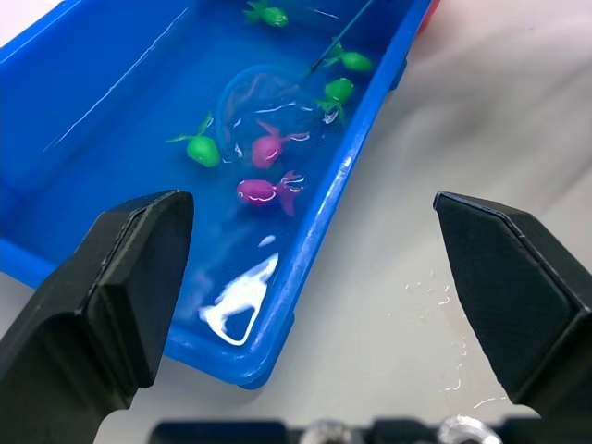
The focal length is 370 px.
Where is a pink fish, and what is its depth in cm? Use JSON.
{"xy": [255, 191], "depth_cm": 19.9}
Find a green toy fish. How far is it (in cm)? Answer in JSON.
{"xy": [202, 148], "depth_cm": 20.1}
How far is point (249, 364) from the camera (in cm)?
12.0
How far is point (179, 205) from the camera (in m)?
0.09
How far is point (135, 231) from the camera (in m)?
0.07
